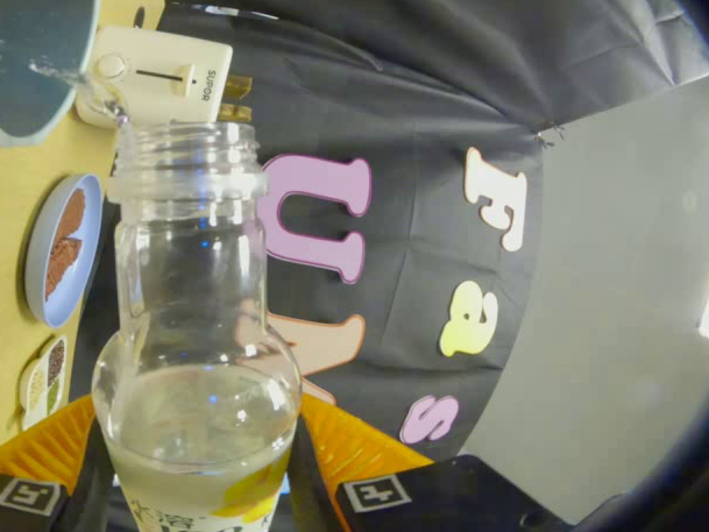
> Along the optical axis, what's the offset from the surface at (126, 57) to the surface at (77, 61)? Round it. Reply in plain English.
Approximately -0.19 m.
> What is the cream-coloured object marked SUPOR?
It looks like a toaster with a slider and a knob on its side.
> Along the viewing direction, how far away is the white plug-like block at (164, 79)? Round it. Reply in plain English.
Close to 0.33 m.
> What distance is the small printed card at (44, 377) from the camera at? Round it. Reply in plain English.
Approximately 0.36 m.
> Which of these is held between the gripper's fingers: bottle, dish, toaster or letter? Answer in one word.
Bottle
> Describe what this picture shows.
A gripper with orange fingers holds a clear bottle as liquid is poured in from a bluish container, with a toaster, small dishes and colourful letters on a black sheet nearby.
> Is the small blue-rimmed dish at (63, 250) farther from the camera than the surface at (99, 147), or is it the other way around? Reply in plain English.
The surface at (99, 147), by depth.
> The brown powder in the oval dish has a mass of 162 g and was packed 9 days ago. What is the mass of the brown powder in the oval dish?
The brown powder has a mass of 162 g.
